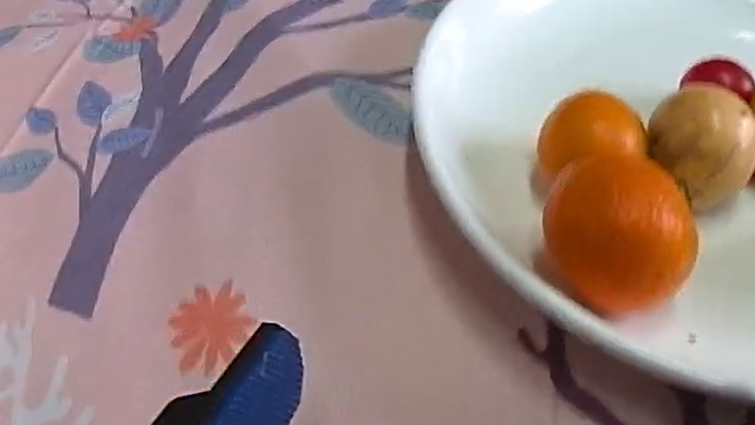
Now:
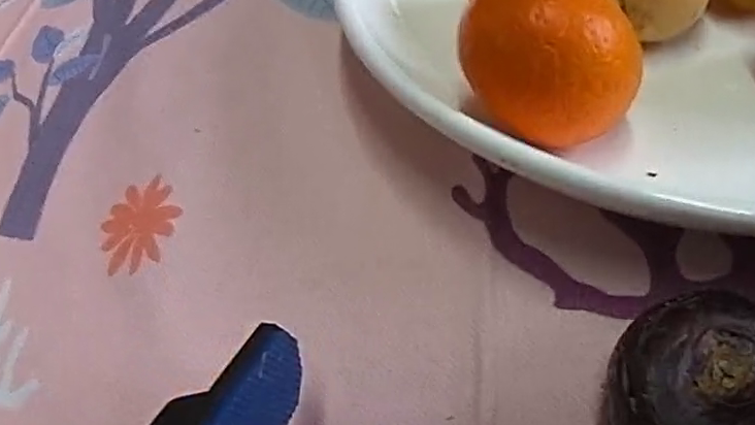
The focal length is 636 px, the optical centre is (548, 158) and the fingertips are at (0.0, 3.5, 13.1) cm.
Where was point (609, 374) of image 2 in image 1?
out of view
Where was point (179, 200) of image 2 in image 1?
[253, 311]
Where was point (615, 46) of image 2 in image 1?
[681, 240]
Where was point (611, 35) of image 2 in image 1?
[678, 230]
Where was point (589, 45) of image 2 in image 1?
[662, 241]
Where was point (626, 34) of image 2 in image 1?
[690, 229]
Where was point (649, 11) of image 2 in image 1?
[699, 189]
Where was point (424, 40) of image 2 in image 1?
[492, 186]
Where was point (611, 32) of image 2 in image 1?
[678, 227]
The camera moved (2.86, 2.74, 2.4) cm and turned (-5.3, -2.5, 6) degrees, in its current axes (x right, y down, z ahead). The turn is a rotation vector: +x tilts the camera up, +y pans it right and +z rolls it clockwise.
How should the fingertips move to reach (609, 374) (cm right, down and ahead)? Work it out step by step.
Same point in image 1: out of view, so can't triangulate
Depth by eye ~ 13.2 cm
Right of the camera ~ 1.3 cm
Down from the camera ~ 4.7 cm
Offset = (right, down, depth) - fingertips = (1.3, 4.7, 13.2) - (0.0, 3.5, 13.1) = (1.3, 1.2, 0.1) cm
If I closed now, would that point be between the fingertips? maybe
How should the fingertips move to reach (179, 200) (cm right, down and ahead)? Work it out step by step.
Same point in image 1: (253, 311)
Lens distortion: too large to triangulate
Depth by eye ~ 16.6 cm
Right of the camera ~ -11.0 cm
Down from the camera ~ 1.3 cm
Offset = (right, down, depth) - fingertips = (-11.0, 1.3, 16.6) - (0.0, 3.5, 13.1) = (-11.0, -2.2, 3.5) cm
If I closed now, would that point be between the fingertips? no
